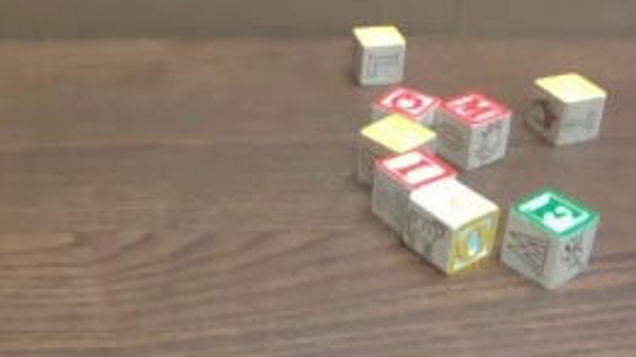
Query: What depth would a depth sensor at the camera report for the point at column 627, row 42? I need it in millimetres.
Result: Around 620 mm
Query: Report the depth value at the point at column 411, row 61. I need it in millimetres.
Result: Around 580 mm
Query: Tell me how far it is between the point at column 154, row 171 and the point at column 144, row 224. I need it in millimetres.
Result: Around 51 mm
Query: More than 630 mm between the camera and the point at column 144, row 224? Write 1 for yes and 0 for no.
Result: 0
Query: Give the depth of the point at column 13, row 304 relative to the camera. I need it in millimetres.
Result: Around 347 mm
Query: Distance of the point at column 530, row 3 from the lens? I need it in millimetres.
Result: Around 624 mm
